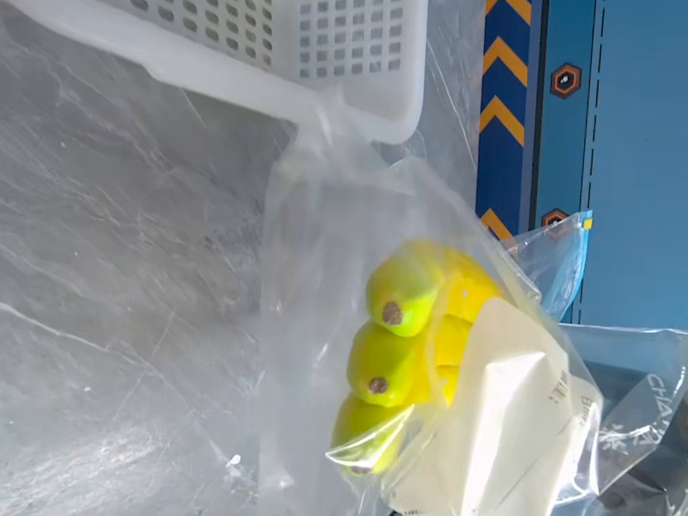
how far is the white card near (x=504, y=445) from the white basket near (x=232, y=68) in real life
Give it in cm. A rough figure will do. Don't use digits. eighteen centimetres
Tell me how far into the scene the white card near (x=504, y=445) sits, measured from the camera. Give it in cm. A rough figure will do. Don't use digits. sixteen centimetres
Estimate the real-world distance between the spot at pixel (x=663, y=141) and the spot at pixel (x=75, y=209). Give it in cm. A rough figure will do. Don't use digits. sixty-nine centimetres
